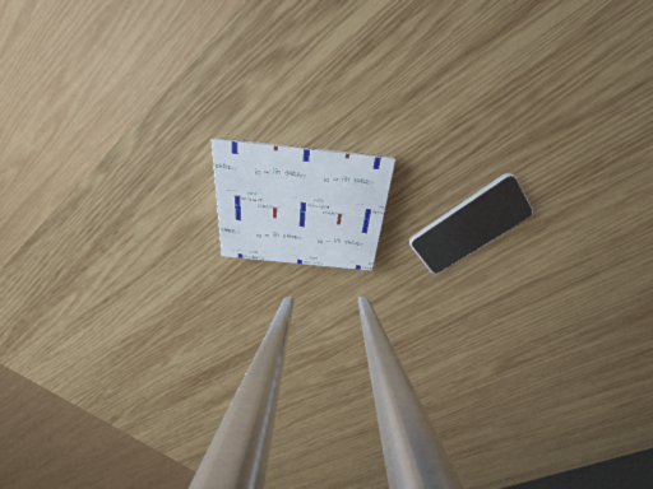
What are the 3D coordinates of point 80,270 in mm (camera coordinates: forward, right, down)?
(387, -372, 40)

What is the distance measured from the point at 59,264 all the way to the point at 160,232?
0.176 metres

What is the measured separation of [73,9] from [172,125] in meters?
1.006

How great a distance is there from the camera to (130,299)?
0.410 meters

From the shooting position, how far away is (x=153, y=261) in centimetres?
37.8

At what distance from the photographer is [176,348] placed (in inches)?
17.93

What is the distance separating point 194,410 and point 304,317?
35.0 centimetres

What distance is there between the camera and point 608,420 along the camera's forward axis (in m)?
0.523

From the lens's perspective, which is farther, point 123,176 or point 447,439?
point 447,439

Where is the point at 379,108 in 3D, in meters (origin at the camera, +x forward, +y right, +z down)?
(0.285, 0.059, -0.152)

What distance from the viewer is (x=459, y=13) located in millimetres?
248

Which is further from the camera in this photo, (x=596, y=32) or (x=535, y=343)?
(x=535, y=343)

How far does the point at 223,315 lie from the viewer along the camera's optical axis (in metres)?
0.420

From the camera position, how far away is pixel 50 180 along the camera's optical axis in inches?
41.18

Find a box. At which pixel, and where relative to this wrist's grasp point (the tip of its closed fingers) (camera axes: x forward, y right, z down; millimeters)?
[300,203], offset (168, -32, -81)

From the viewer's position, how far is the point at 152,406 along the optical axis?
1.744ft

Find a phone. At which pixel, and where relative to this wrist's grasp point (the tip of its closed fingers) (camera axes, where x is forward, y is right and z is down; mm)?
[472,223], offset (191, 191, -59)

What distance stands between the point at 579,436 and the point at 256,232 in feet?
2.607

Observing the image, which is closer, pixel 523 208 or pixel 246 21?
pixel 246 21
